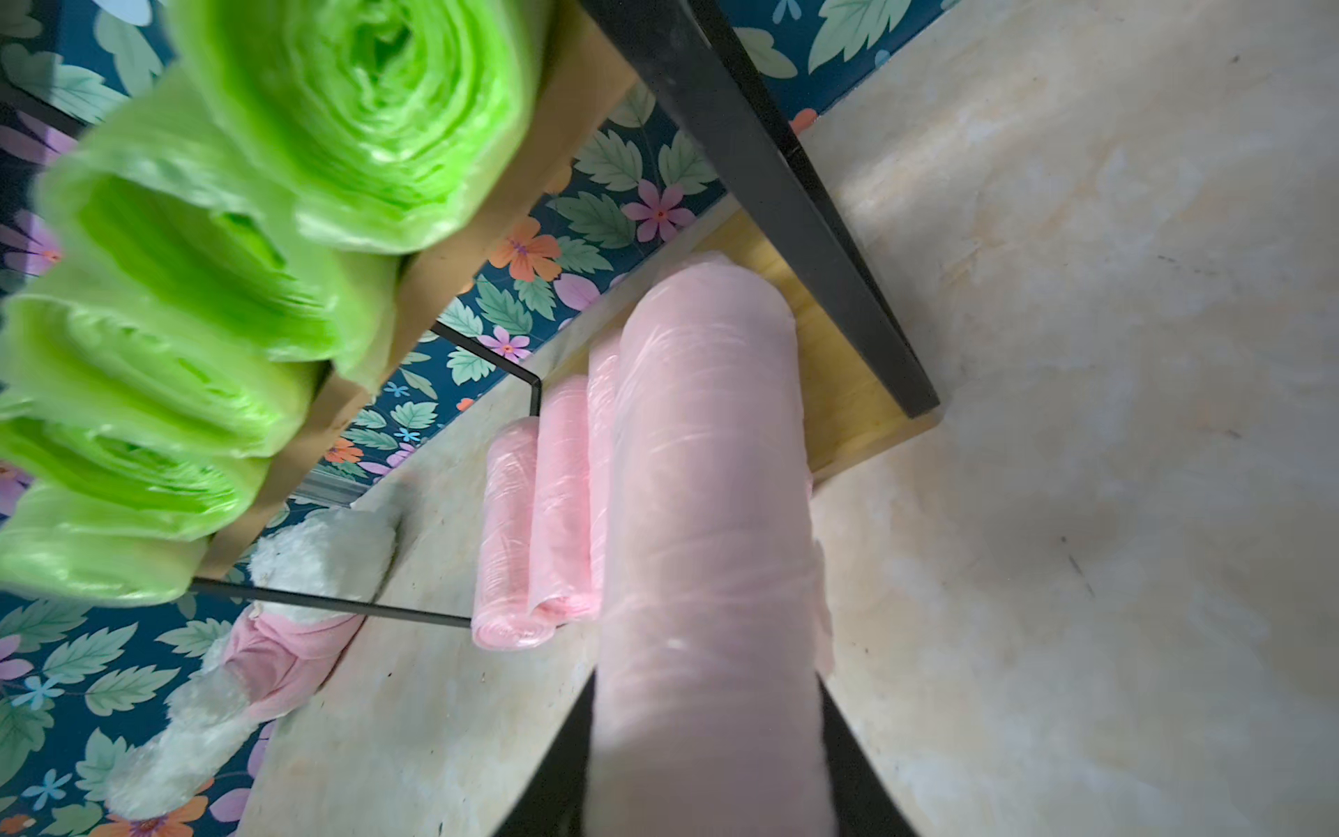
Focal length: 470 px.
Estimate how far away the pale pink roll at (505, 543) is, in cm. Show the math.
Physical size ≈ 13.2 cm
Endpoints: (497, 434), (514, 650)
Size in pixels = sqrt((514 - 497)^2 + (650 - 434)^2) = 217 px
Depth = focal length * physical size / size in pixels = 470 * 13.2 / 217 = 28.6 cm
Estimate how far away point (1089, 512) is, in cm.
15.2
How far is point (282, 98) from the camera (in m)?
0.076
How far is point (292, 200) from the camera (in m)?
0.082
